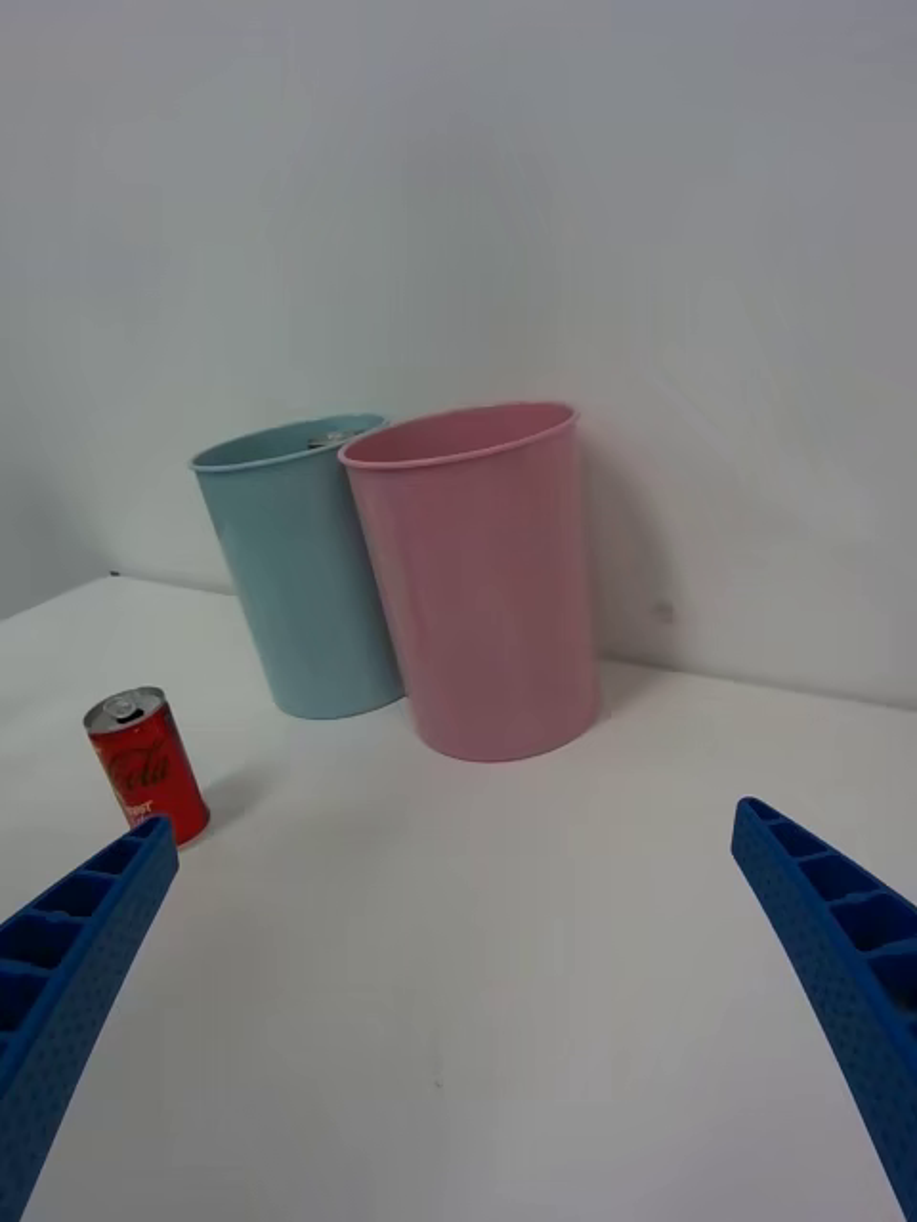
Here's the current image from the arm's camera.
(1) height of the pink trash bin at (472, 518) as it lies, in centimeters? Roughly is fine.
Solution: 22cm
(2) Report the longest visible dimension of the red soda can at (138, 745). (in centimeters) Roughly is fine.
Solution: 11cm
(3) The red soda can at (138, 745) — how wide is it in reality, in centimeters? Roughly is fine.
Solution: 5cm
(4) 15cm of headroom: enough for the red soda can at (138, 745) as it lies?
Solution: yes
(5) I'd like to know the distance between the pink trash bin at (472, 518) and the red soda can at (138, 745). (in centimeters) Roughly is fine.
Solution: 25cm
